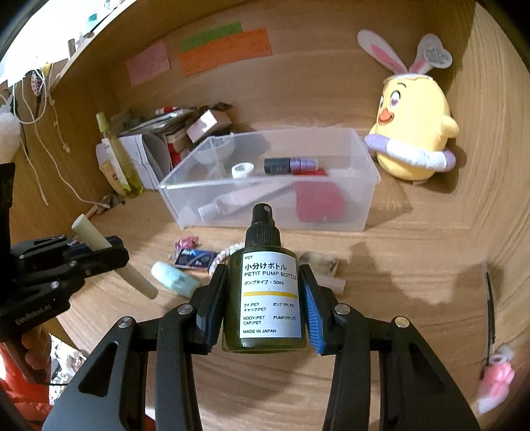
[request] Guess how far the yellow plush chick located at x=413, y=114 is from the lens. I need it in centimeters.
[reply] about 19.0 centimeters
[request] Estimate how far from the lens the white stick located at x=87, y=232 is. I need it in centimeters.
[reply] about 11.2 centimeters
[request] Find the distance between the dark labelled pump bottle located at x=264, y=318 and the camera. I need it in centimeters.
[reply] about 7.8 centimeters
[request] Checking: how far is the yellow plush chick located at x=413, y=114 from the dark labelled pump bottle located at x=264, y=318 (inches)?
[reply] about 11.6 inches
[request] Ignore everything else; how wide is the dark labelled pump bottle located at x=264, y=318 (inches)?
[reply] about 1.3 inches
